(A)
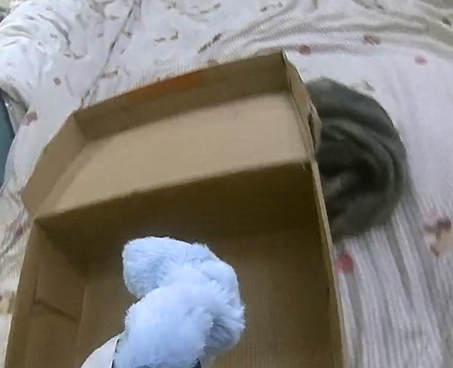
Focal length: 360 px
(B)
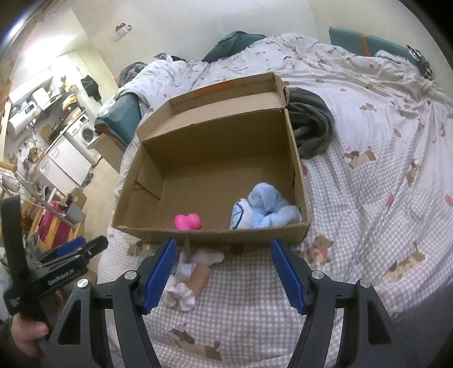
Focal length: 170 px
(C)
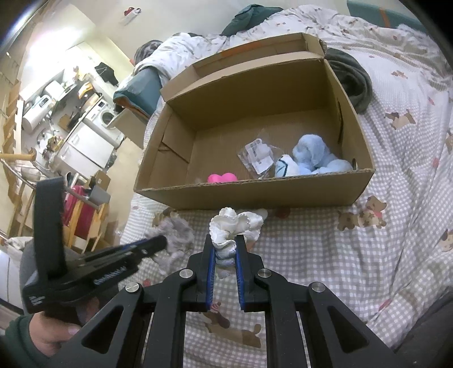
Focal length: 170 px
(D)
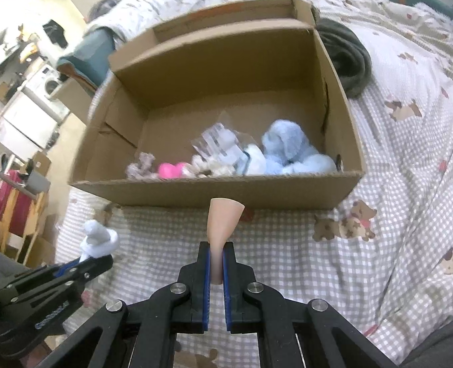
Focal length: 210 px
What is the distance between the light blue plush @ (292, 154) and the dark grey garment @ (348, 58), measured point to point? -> about 19.5 cm
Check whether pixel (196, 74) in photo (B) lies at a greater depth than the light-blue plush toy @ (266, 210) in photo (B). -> yes
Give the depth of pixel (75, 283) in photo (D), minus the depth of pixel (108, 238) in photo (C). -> -121.2 cm
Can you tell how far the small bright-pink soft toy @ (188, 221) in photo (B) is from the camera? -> about 27.8 cm
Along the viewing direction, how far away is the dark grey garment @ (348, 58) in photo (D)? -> about 22.1 cm
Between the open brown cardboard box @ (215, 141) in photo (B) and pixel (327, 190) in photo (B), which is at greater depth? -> the open brown cardboard box @ (215, 141) in photo (B)
